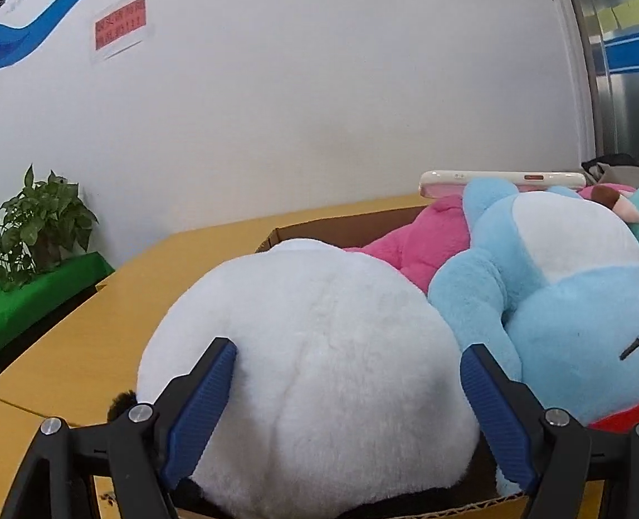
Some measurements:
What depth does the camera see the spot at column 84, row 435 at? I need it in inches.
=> 2.5 in.
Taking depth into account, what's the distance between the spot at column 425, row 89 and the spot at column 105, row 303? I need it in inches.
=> 34.8 in.
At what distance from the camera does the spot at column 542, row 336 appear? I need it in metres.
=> 0.122 m.
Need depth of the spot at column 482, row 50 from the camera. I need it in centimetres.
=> 71.9 cm.
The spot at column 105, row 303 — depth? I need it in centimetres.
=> 54.4 cm.
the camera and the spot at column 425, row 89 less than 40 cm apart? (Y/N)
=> N.
